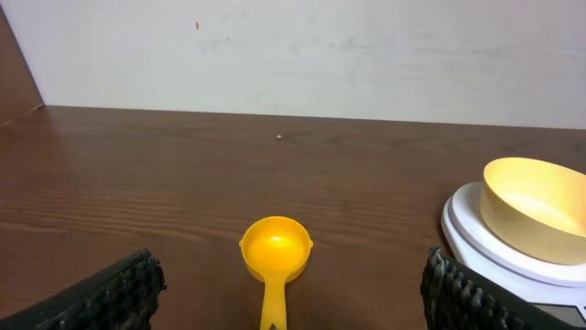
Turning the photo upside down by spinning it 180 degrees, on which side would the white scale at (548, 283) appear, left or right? Left
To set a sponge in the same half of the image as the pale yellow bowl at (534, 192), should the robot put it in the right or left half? Right
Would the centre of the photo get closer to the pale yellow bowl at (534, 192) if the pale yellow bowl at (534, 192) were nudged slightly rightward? No
